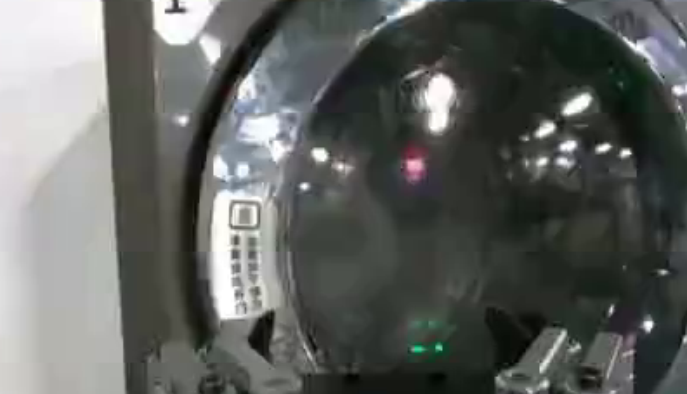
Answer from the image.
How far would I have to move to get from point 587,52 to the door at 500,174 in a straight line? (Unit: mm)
About 154 mm apart.

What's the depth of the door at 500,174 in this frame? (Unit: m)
0.591 m, roughly.

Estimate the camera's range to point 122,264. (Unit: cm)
Maybe 50.3 cm.

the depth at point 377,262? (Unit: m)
0.572 m from the camera.

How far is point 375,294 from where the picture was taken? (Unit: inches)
Close to 22.5 in.

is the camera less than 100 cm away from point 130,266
yes

